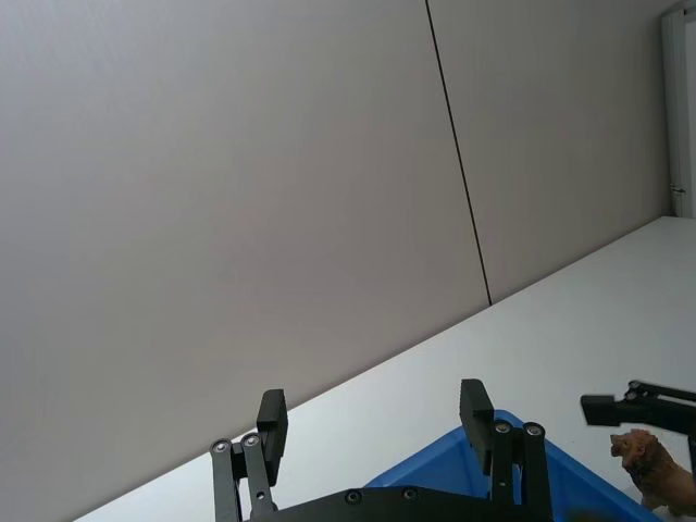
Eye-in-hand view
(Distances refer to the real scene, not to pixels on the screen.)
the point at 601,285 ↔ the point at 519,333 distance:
7in.
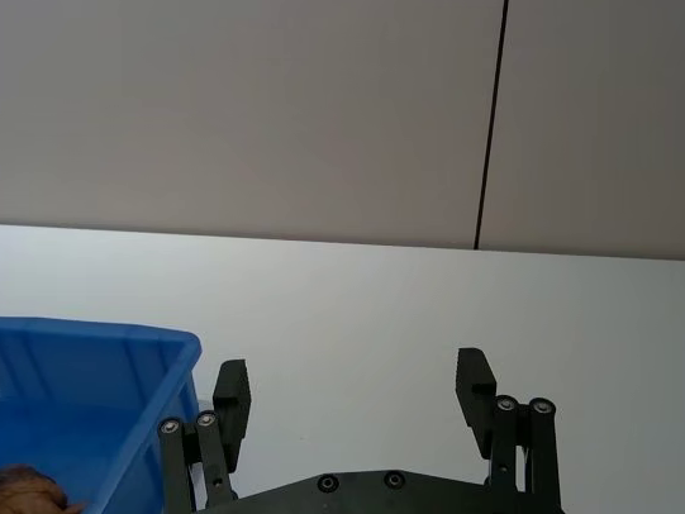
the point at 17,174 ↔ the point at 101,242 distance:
5in.
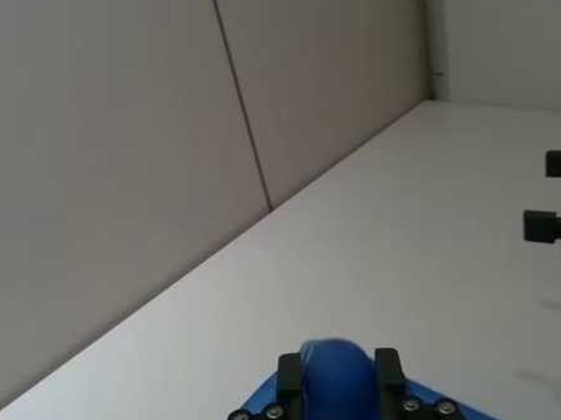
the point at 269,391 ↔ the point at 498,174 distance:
18in.
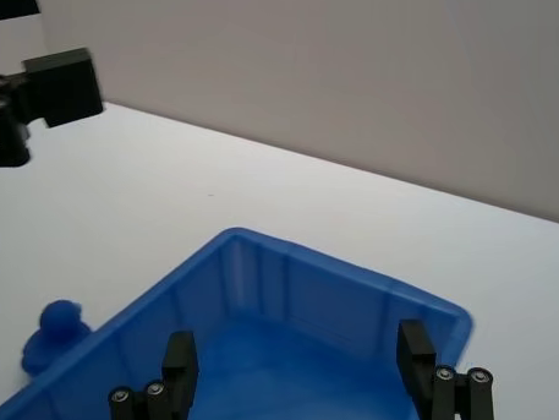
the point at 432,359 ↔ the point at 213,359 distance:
8in.
